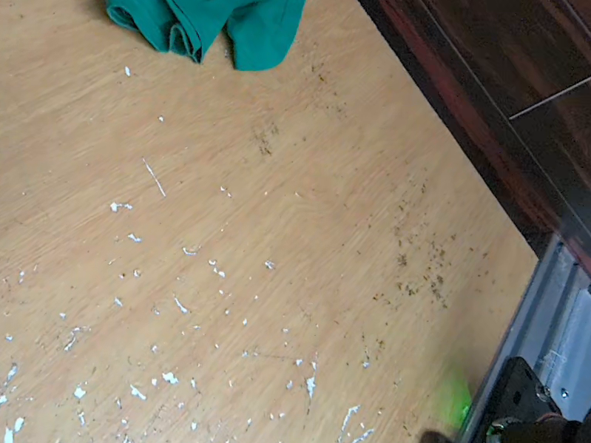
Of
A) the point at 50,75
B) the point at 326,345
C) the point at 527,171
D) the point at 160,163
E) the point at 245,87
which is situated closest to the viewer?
the point at 50,75

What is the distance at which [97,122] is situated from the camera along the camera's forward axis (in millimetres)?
343

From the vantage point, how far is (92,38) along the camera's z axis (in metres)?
0.362

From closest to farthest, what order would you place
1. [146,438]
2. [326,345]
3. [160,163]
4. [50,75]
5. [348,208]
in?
[146,438] < [50,75] < [160,163] < [326,345] < [348,208]

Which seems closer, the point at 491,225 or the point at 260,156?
the point at 260,156

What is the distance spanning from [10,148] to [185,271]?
148mm

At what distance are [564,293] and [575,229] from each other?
77mm

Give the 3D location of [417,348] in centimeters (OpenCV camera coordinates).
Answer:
(9.8, 10.3, 50.3)

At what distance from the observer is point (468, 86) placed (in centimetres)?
69.3

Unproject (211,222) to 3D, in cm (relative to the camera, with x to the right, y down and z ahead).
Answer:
(-6.7, 0.1, 38.9)

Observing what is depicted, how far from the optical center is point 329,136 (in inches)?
20.67

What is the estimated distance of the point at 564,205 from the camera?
0.715 m

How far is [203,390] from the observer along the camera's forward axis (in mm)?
341

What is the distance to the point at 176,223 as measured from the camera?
0.365 m

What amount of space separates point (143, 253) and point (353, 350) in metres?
0.198

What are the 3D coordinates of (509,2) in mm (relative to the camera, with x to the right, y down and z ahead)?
(227, -233, 631)

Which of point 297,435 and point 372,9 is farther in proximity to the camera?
point 372,9

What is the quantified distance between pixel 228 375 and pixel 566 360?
429 millimetres

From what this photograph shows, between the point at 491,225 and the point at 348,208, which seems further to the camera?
the point at 491,225

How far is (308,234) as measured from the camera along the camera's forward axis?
17.95 inches

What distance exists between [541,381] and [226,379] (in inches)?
14.47

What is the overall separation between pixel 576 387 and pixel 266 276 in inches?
15.48

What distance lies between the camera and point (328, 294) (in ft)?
1.476
